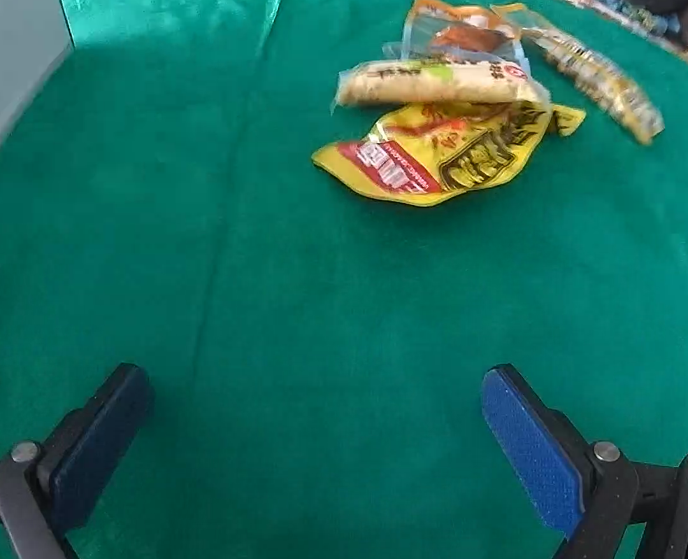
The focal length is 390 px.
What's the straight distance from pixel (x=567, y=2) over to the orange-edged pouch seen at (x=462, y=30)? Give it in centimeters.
~36.1 centimeters.

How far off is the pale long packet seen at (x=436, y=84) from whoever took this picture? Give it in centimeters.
~15.7 centimeters.

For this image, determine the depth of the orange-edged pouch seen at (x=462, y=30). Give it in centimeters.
~21.2 centimeters.

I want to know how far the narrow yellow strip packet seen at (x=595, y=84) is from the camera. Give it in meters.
~0.209 meters.

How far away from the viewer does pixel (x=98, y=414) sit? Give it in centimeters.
~7.6 centimeters.

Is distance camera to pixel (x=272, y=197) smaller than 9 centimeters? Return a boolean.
False

